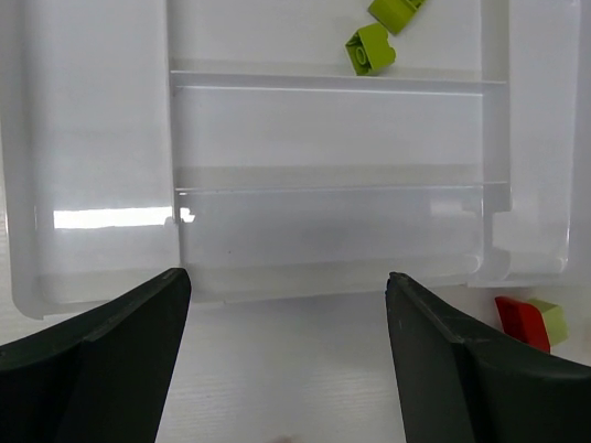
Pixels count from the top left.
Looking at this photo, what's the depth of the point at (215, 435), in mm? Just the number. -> 343
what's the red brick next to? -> it's next to a light green brick, just outside the tray.
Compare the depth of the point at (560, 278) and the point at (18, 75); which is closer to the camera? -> point at (18, 75)
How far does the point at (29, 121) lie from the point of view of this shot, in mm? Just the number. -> 309
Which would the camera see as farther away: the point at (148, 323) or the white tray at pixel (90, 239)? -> white tray at pixel (90, 239)
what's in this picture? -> a white tray with raised dividers and a few small toy bricks, seen from above between two black gripper fingers.
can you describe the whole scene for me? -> a shiny white divided tray sits on a pale surface, with green bricks in its far section. a red piece and a light green one lie outside it on the right. two dark gripper fingers reach in from the bottom of the view.
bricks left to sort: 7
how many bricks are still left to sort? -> 7 bricks
